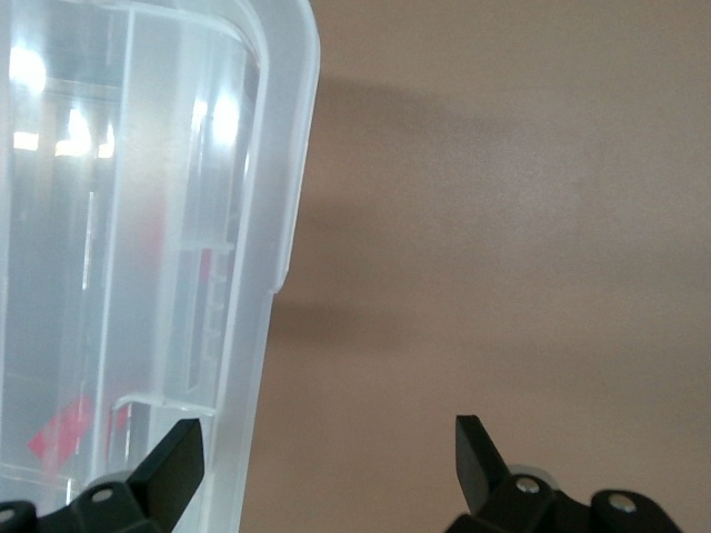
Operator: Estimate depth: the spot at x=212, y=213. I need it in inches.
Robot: Roughly 10.3 in from the viewpoint.
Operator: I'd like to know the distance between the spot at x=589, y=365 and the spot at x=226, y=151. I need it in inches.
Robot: I'd say 11.8 in.
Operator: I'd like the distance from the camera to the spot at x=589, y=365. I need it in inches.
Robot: 12.8 in, roughly.
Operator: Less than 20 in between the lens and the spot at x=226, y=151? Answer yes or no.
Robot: Yes.
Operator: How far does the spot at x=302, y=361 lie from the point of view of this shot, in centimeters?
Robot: It's about 33.3 cm away.
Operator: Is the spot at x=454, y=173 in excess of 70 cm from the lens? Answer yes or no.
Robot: No.
